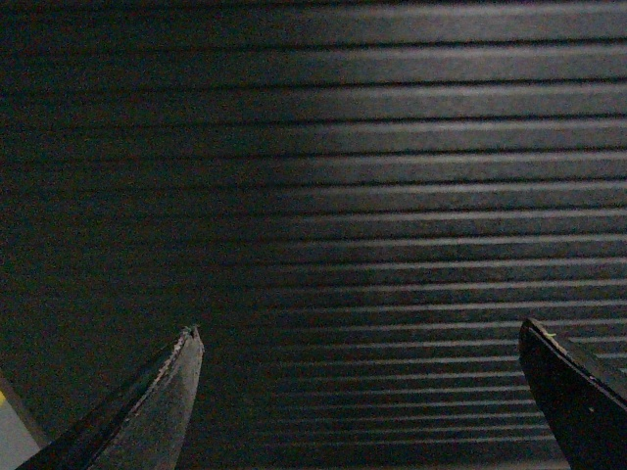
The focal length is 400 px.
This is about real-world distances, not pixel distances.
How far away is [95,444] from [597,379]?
91mm

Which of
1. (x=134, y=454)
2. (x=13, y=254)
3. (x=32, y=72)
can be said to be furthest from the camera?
(x=13, y=254)

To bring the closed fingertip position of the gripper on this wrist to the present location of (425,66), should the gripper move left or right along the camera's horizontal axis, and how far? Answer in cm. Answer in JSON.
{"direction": "right", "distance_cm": 5.4}

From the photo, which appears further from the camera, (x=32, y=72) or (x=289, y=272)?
(x=289, y=272)

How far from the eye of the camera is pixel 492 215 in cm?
28.9

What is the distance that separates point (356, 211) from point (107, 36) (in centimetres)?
18.6

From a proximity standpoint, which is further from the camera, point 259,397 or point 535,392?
point 259,397

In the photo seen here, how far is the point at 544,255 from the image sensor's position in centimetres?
30.5

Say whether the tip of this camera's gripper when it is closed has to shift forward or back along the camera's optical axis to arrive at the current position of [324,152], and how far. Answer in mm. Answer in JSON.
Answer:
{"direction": "forward", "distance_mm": 162}

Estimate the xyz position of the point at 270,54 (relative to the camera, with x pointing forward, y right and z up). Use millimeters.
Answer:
(230, -30, 111)

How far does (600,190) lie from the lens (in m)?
0.276

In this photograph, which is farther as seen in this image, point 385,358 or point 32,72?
point 385,358

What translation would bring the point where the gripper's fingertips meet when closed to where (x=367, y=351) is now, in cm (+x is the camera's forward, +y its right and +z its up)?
(25.4, 3.2, -7.5)

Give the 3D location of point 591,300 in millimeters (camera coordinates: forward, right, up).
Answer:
(327, 225, -49)

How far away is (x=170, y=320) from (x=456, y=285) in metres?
0.236

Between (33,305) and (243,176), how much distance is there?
0.688ft

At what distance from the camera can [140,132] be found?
25.3 centimetres

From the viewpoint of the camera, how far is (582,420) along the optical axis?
0.242 feet

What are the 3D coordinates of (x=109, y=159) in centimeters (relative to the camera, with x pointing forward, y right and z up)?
(26.2, -14.3, 5.6)

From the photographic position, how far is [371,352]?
0.355 metres

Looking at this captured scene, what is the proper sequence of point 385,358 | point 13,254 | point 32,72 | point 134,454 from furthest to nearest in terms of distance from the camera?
point 385,358, point 13,254, point 32,72, point 134,454

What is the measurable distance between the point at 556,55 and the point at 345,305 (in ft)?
0.737

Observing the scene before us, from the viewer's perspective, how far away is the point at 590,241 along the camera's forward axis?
0.299 meters

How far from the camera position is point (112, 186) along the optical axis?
272 mm

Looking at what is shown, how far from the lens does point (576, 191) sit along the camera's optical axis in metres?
0.279

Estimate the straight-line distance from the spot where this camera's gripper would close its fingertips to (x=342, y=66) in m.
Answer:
0.186
